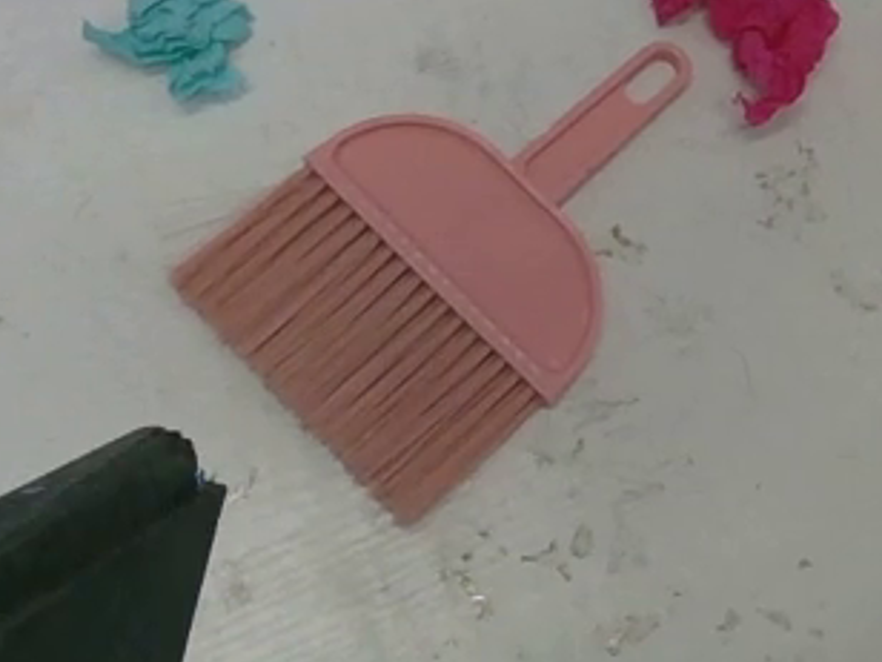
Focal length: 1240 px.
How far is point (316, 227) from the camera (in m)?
0.43
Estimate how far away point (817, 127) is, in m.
0.47
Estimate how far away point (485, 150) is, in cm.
44.5
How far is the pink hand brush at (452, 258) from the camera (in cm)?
45.9
